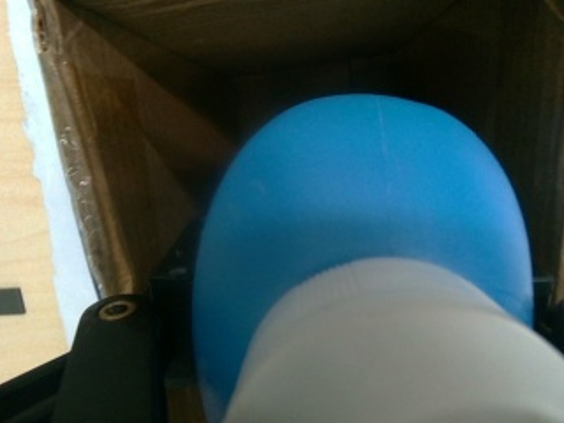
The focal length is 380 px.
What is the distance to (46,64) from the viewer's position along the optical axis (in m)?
0.07

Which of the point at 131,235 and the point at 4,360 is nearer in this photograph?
the point at 131,235

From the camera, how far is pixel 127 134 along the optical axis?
0.10 m

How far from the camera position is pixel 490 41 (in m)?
0.10

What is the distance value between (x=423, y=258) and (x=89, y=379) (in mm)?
64

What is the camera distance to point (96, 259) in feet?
0.28

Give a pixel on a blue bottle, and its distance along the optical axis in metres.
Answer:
[362,203], 0.077 metres

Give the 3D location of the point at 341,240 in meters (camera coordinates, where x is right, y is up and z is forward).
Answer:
(0.012, -0.006, 0.077)

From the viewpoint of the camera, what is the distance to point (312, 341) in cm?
5.7

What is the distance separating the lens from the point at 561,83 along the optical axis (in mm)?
70

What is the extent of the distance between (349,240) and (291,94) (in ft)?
0.56

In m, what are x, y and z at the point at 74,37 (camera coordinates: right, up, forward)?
(-0.041, 0.035, 0.078)

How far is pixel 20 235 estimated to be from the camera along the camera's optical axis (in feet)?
0.92

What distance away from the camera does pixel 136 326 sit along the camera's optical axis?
0.250ft

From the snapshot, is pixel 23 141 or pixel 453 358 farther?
pixel 23 141

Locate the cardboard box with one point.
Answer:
(140, 166)

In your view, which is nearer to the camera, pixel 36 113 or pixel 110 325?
pixel 110 325

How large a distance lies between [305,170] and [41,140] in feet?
0.81
